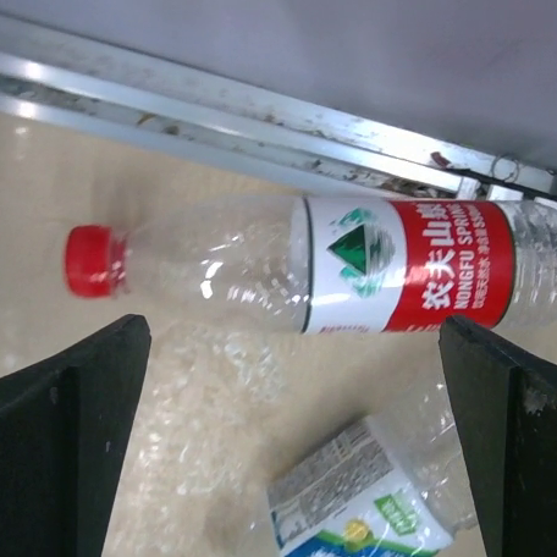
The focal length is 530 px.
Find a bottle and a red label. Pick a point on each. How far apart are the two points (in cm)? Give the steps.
Bottle: at (305, 264), depth ≈ 21.6 cm
Red label: at (459, 273), depth ≈ 22.4 cm
Gap in the image plane ≈ 6.6 cm
Depth gap = 22.4 - 21.6 = 0.8 cm
Distance = √(gap in the image plane² + depth gap²) = √(6.6² + 0.8²) = 6.6 cm
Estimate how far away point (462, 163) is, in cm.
32.2
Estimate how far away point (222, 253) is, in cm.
22.6
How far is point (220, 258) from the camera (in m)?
0.225
